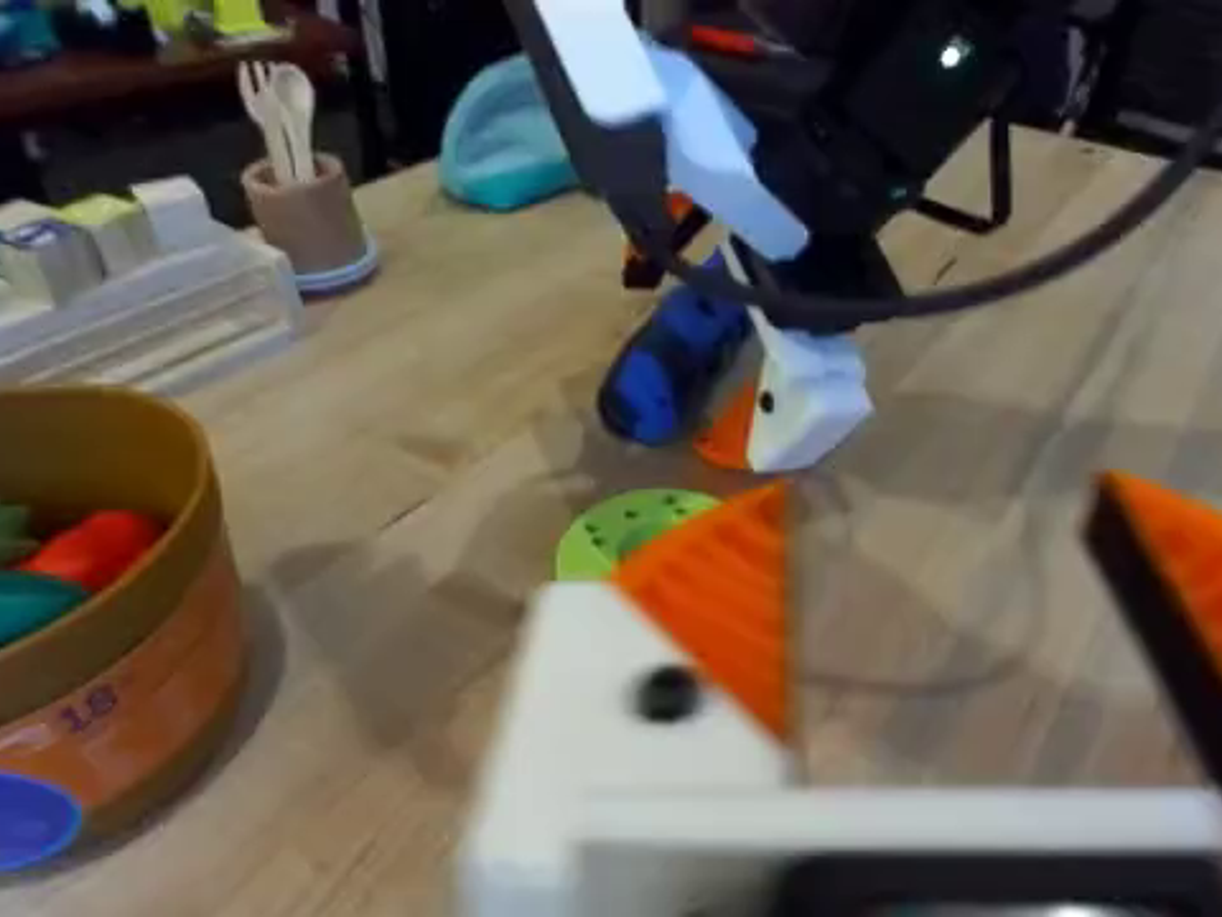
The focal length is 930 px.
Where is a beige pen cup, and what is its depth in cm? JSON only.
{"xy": [309, 220], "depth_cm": 55.1}
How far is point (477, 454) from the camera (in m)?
0.46
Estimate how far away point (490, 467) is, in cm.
45.4
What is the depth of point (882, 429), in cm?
49.4
